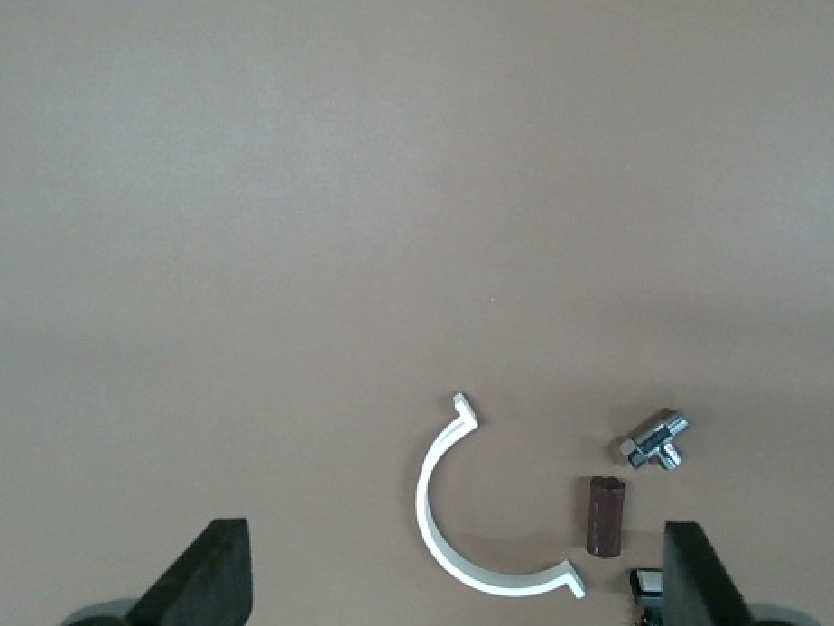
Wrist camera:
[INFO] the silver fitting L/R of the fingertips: right
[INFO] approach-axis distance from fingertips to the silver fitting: 40.7 cm
